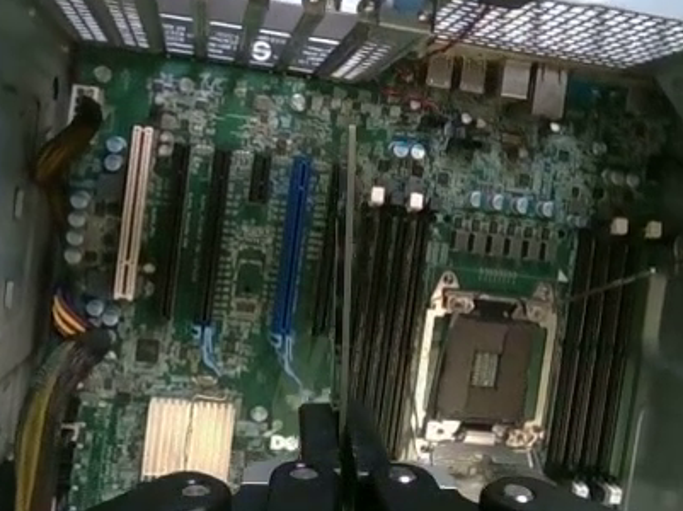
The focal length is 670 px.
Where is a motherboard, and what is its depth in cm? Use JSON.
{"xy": [230, 188], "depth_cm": 35.0}
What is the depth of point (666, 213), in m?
0.37
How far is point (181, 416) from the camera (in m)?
0.34
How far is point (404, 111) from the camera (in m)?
0.36
